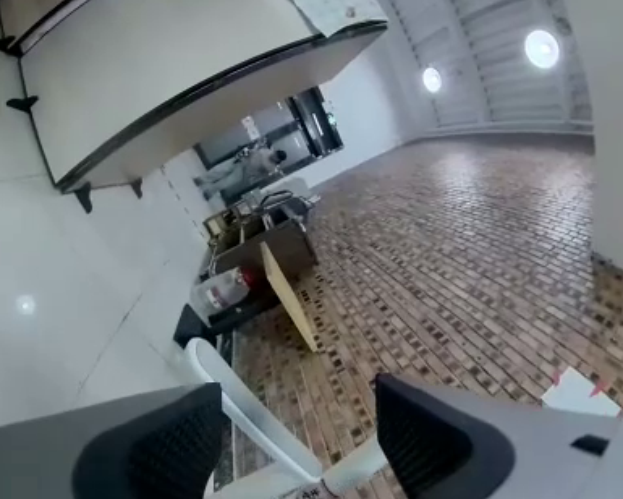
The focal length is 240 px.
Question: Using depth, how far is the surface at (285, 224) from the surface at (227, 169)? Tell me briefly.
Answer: That's roughly 2.40 m.

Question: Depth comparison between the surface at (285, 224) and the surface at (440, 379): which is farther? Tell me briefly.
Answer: That's the surface at (285, 224).

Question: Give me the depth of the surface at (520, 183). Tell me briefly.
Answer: Estimated at 2.06 m.

